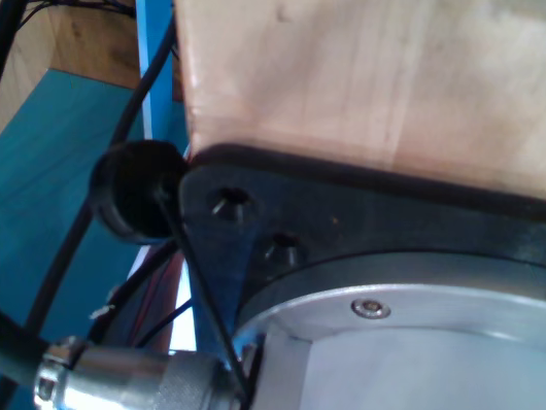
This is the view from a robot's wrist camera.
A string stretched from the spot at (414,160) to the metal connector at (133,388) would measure 3.3 inches.
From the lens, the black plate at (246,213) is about 5.6 inches away.
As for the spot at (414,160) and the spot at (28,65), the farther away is the spot at (28,65).
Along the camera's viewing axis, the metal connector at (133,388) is 5.8 inches out.
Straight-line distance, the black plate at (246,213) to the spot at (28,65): 52.7 inches.
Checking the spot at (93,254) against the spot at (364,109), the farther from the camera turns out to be the spot at (93,254).
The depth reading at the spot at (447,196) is 5.0 inches.
